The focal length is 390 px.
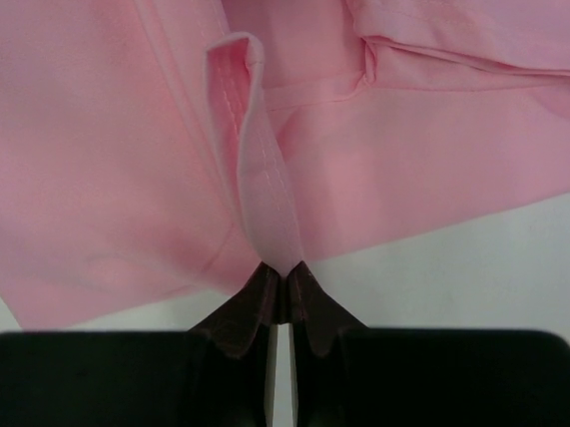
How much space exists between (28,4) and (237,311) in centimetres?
15.3

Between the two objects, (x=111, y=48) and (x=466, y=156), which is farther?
(x=466, y=156)

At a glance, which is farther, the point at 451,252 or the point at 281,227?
the point at 451,252

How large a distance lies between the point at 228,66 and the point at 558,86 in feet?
0.50

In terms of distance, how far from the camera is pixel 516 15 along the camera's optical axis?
0.17 m

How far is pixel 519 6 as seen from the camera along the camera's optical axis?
164mm

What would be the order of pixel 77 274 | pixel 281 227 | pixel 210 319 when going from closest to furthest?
pixel 210 319 < pixel 281 227 < pixel 77 274

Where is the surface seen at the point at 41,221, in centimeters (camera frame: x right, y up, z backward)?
(-11.2, -0.4, -17.9)

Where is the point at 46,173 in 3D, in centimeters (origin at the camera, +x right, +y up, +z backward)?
(-10.6, 1.8, -17.3)

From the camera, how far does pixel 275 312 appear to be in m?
0.09

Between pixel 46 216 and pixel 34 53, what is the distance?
7.1cm

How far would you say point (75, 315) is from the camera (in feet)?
0.66

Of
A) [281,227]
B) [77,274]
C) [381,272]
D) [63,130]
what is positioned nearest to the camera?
[281,227]

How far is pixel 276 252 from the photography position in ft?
0.45

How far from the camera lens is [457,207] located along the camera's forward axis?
200 millimetres

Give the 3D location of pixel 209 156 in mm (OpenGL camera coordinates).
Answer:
(-34, 26, -176)

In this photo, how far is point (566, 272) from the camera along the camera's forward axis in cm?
22.8

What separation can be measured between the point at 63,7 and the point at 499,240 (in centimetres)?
23.9

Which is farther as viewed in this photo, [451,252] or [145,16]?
[451,252]

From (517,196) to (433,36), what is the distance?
9.6cm

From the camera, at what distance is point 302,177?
188 millimetres

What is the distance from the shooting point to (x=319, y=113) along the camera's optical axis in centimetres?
18.2

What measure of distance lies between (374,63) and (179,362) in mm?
169
